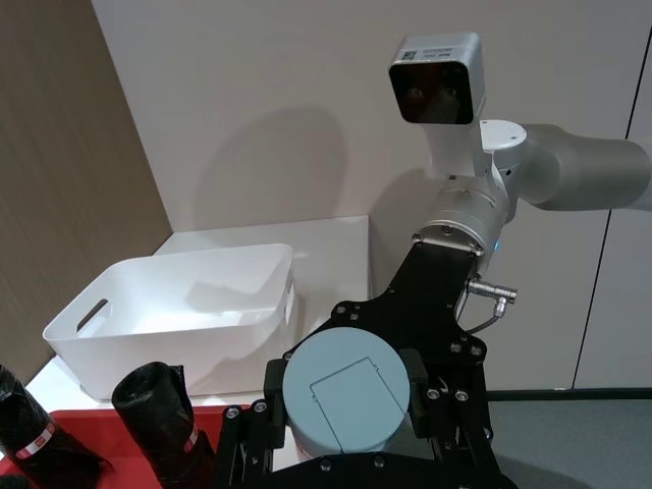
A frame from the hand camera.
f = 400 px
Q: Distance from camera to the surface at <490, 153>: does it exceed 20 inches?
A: No
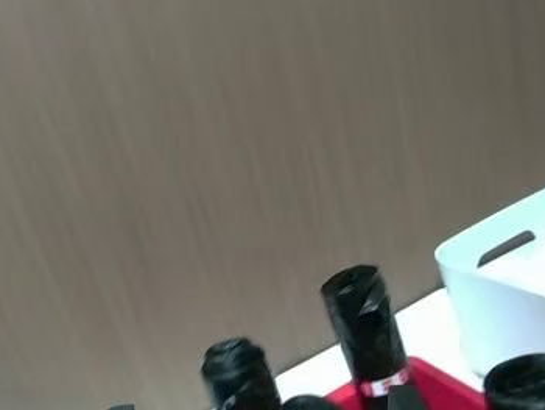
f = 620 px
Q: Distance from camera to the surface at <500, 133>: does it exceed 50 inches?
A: No
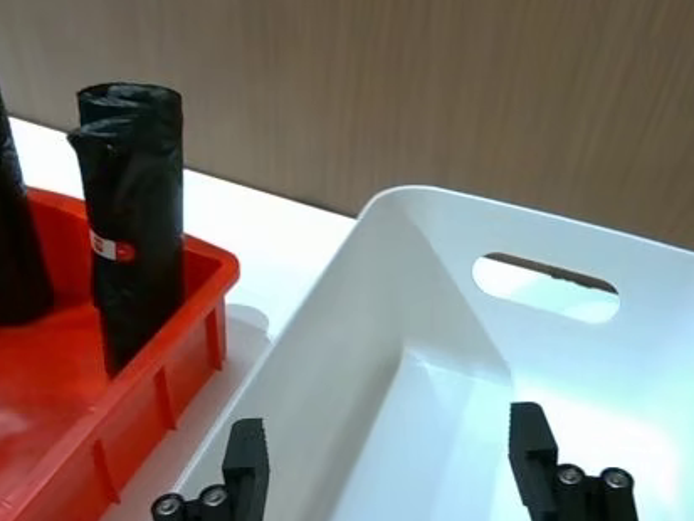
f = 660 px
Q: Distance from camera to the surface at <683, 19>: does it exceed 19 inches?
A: No
